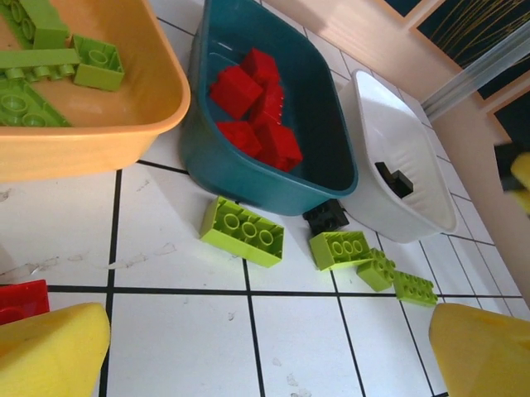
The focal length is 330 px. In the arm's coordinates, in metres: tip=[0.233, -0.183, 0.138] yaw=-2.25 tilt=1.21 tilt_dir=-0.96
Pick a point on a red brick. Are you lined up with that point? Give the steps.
Red brick: at (21, 298)
Going straight down, the gripper lands at: (125, 380)
Gap right in the image ≈ -0.062 m
Gap up in the image ≈ 0.026 m
Image right, in the arm's axes = (cos(yaw), sin(yaw)) = (cos(-2.25), sin(-2.25)) = (-0.628, -0.778)
Image up, in the arm's axes = (-sin(yaw), cos(yaw)) = (0.778, -0.628)
Move = gap right * image right + gap up * image up = -0.062 * (-0.628, -0.778) + 0.026 * (0.778, -0.628) = (0.059, 0.032) m
Goal = tip + move = (0.233, -0.183) + (0.059, 0.032) = (0.292, -0.151) m
Length of the move = sqrt(0.059^2 + 0.032^2) = 0.067 m
Lined up (within 0.02 m)? 0.067 >= 0.02, so no
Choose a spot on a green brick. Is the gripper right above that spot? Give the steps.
Green brick: at (242, 231)
Going straight down, the gripper lands at: (125, 380)
Gap right in the image ≈ 0.054 m
Gap up in the image ≈ 0.104 m
Image right, in the arm's axes = (cos(yaw), sin(yaw)) = (cos(-2.25), sin(-2.25)) = (-0.628, -0.778)
Image up, in the arm's axes = (-sin(yaw), cos(yaw)) = (0.778, -0.628)
Move = gap right * image right + gap up * image up = 0.054 * (-0.628, -0.778) + 0.104 * (0.778, -0.628) = (0.047, -0.107) m
Goal = tip + move = (0.233, -0.183) + (0.047, -0.107) = (0.280, -0.290) m
Length of the move = sqrt(0.047^2 + (-0.107)^2) = 0.117 m
Lined up (within 0.02 m)? 0.117 >= 0.02, so no
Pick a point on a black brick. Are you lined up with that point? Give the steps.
Black brick: at (325, 217)
Going straight down, the gripper lands at: (125, 380)
Gap right in the image ≈ 0.143 m
Gap up in the image ≈ 0.150 m
Image right, in the arm's axes = (cos(yaw), sin(yaw)) = (cos(-2.25), sin(-2.25)) = (-0.628, -0.778)
Image up, in the arm's axes = (-sin(yaw), cos(yaw)) = (0.778, -0.628)
Move = gap right * image right + gap up * image up = 0.143 * (-0.628, -0.778) + 0.150 * (0.778, -0.628) = (0.027, -0.205) m
Goal = tip + move = (0.233, -0.183) + (0.027, -0.205) = (0.260, -0.388) m
Length of the move = sqrt(0.027^2 + (-0.205)^2) = 0.207 m
Lined up (within 0.02 m)? 0.207 >= 0.02, so no
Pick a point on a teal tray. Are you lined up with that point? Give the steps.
Teal tray: at (207, 157)
Going straight down, the gripper lands at: (125, 380)
Gap right in the image ≈ 0.009 m
Gap up in the image ≈ 0.141 m
Image right, in the arm's axes = (cos(yaw), sin(yaw)) = (cos(-2.25), sin(-2.25)) = (-0.628, -0.778)
Image up, in the arm's axes = (-sin(yaw), cos(yaw)) = (0.778, -0.628)
Move = gap right * image right + gap up * image up = 0.009 * (-0.628, -0.778) + 0.141 * (0.778, -0.628) = (0.104, -0.096) m
Goal = tip + move = (0.233, -0.183) + (0.104, -0.096) = (0.337, -0.279) m
Length of the move = sqrt(0.104^2 + (-0.096)^2) = 0.142 m
Lined up (within 0.02 m)? 0.142 >= 0.02, so no
